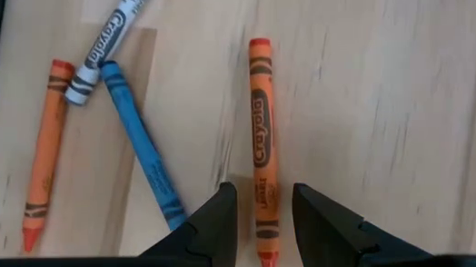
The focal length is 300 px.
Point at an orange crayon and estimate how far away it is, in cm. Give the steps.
Location: (63, 68)
Edges: (27, 252), (64, 62)
Span in pixels = sqrt((64 - 27)**2 + (252 - 62)**2) = 194 px
True span ~ 9.3 cm
Distance = focal length * true span / span in pixels = 300 * 9.3 / 194 = 14.4 cm
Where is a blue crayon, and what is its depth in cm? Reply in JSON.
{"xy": [149, 158], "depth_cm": 12.2}
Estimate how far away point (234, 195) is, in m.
0.09
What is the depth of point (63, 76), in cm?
13.6
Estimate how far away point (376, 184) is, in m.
0.11
